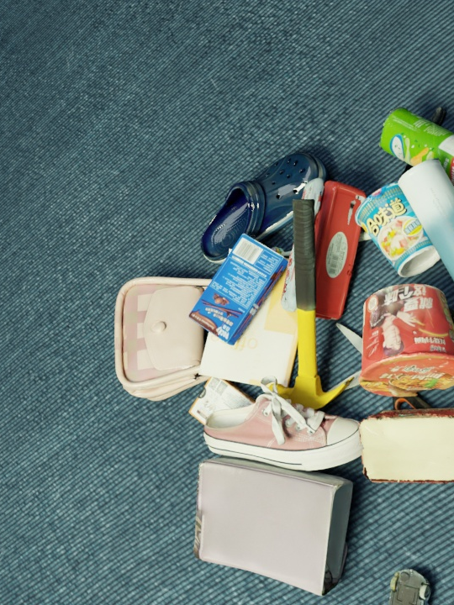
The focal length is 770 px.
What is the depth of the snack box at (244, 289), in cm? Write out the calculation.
Opposite edges: (267, 246), (210, 332)
True size across the line of sight ~ 15.8 cm
Size in the image = sqrt((267 - 210)**2 + (332 - 246)**2) = 103 px
Distance = focal length * true size / size in the image = 770 * 15.8 / 103 = 118.1 cm
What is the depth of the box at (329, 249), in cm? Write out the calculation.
Opposite edges: (346, 184), (318, 317)
True size across the line of sight ~ 20.3 cm
Size in the image = sqrt((346 - 318)**2 + (317 - 184)**2) = 136 px
Distance = focal length * true size / size in the image = 770 * 20.3 / 136 = 114.9 cm
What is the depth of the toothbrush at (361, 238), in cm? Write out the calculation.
Opposite edges: (277, 251), (370, 236)
True size across the line of sight ~ 14.5 cm
Size in the image = sqrt((370 - 277)**2 + (251 - 236)**2) = 94 px
Distance = focal length * true size / size in the image = 770 * 14.5 / 94 = 118.8 cm
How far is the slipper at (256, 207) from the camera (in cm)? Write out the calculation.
Opposite edges: (200, 242), (326, 171)
True size across the line of sight ~ 23.4 cm
Size in the image = sqrt((326 - 200)**2 + (242 - 171)**2) = 145 px
Distance = focal length * true size / size in the image = 770 * 23.4 / 145 = 124.3 cm
